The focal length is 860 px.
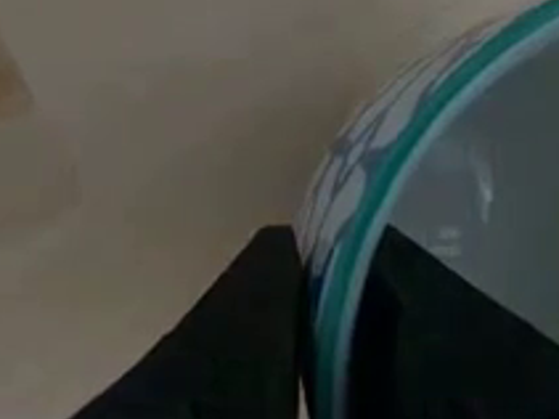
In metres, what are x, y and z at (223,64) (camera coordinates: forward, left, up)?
(0.174, 0.011, 0.030)

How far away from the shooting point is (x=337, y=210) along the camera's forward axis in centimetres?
9.5

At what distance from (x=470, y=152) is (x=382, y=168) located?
2.91 inches

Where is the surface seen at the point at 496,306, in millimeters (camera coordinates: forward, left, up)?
(82, -20, -9)

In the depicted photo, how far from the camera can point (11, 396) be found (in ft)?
0.537

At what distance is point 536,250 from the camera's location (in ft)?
0.537

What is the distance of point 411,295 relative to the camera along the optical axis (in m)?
0.085

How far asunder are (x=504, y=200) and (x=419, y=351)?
0.091m

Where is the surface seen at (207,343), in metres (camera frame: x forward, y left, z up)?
(0.073, 0.006, -0.011)

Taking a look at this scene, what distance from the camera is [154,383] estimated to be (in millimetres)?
67

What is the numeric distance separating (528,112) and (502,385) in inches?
3.50

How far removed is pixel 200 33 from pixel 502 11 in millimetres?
77

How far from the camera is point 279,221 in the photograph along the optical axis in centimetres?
18.4

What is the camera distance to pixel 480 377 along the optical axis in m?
0.069

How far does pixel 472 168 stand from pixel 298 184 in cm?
4.1

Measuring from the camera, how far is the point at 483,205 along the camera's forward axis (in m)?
0.162

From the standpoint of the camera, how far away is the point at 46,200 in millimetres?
162

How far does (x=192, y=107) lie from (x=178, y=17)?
0.060ft
